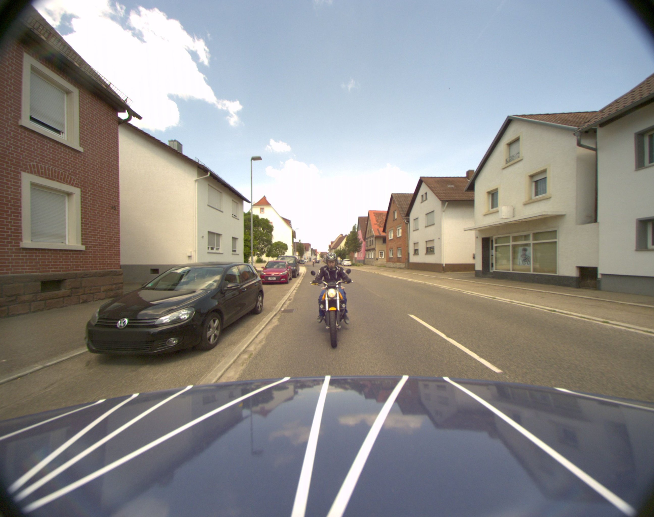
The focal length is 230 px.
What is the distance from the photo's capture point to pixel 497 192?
45.0 ft

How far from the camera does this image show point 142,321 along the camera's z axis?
3.31 meters

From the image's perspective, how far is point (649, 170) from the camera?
7.26 meters

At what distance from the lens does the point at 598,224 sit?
8481mm

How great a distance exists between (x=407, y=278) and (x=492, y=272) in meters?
5.28

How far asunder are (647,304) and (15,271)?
17091 mm

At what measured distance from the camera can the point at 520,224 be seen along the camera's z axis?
1140 cm

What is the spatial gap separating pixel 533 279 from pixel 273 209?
151 ft

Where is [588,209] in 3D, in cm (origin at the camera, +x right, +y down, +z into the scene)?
(1050, -210, 928)

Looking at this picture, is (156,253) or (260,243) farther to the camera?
(260,243)

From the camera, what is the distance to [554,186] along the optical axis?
10135mm

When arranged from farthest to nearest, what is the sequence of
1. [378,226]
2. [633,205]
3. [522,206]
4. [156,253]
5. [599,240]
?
[378,226] > [156,253] > [522,206] > [599,240] > [633,205]

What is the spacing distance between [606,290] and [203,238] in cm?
1877

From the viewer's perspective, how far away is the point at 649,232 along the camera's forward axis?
7.35 metres

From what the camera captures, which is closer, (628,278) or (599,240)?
(628,278)

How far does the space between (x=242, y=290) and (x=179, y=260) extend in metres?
10.2

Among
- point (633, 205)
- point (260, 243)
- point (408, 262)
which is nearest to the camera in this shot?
point (633, 205)

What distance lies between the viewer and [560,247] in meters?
9.87

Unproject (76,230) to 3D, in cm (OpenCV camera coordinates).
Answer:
(-750, -90, 683)

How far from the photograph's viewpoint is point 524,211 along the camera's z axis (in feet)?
38.1

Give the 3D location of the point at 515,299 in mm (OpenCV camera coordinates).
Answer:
(6878, 1415, 8416)

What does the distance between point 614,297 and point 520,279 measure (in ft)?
12.5

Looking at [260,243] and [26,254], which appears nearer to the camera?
[26,254]
